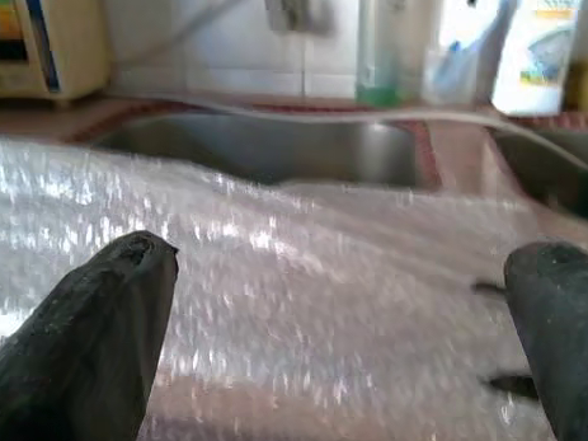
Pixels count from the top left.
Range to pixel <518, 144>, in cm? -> 63.9
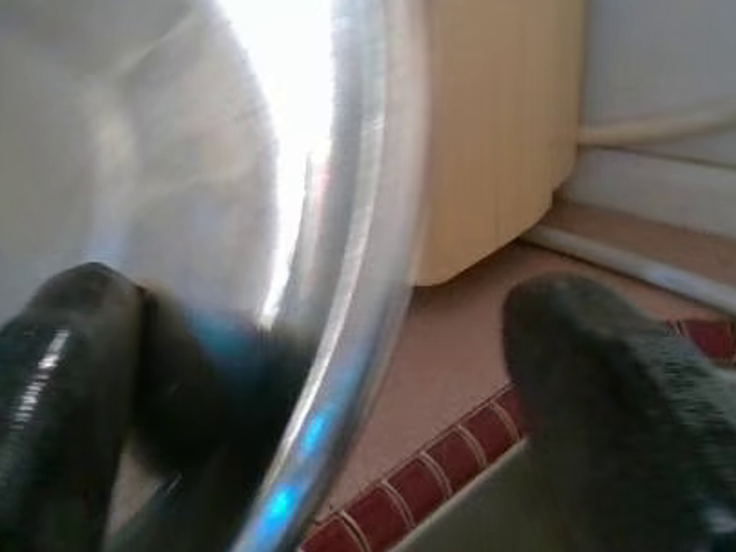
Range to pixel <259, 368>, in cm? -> 9.4
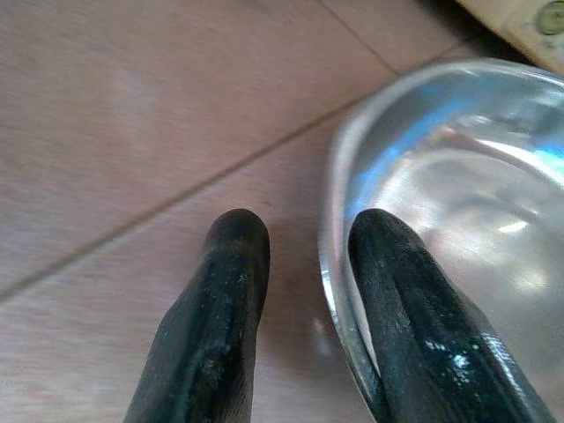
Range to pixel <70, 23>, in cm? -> 13.2
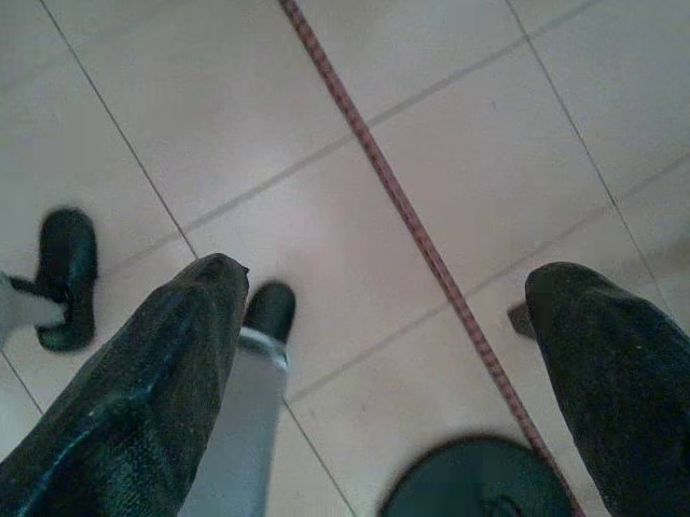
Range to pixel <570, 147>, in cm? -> 71.1
